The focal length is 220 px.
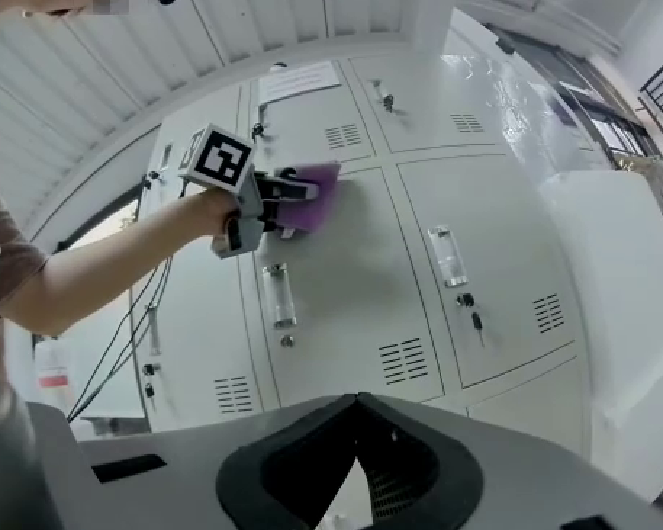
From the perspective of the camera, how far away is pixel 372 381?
299mm

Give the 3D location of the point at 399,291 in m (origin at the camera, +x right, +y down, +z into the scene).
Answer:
(0.107, 0.040, 0.331)

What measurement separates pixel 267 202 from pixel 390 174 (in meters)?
0.229

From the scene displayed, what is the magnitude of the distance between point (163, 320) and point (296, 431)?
0.450 m

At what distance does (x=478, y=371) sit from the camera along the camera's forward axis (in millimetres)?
277

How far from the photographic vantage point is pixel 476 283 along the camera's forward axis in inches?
12.39

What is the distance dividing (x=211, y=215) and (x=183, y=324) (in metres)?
0.233

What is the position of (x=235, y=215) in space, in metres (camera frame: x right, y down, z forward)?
(-0.128, -0.067, 0.285)

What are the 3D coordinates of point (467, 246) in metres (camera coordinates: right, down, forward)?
(0.232, -0.036, 0.334)

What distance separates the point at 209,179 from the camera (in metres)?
0.232

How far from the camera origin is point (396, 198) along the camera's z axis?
14.79 inches

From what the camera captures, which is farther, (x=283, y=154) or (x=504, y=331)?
(x=283, y=154)

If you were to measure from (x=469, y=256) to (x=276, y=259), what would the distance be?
1.080 ft

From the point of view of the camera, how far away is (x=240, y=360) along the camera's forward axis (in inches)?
13.19

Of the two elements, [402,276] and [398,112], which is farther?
[398,112]

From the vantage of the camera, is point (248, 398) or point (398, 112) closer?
point (248, 398)

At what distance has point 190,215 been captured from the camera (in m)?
0.257

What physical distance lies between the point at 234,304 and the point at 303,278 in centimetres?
13.2

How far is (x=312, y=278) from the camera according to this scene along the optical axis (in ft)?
1.168

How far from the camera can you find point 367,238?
362 millimetres

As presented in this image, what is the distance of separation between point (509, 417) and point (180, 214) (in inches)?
22.81
